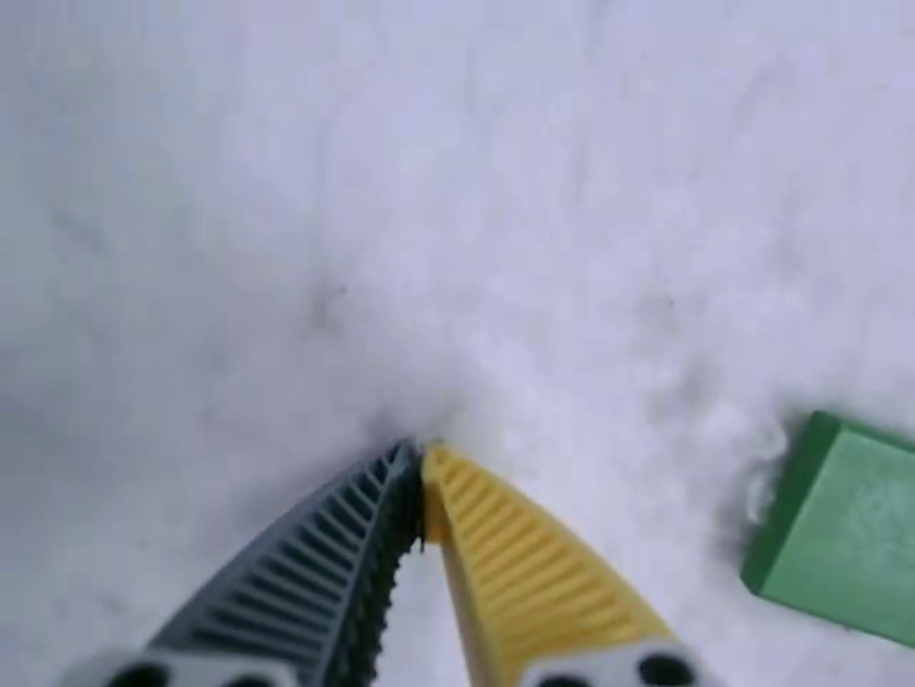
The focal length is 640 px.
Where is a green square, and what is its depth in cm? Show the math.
Pixel: (845, 531)
Endpoints: (823, 619), (885, 434)
Apparent span = sqrt((885 - 823)^2 + (619 - 434)^2) = 195 px
True span: about 3.5 cm
Distance = focal length * true span / apparent span = 640 * 3.5 / 195 = 11.5 cm
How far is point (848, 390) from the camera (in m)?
0.118
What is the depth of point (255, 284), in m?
0.117
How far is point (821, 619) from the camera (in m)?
0.128
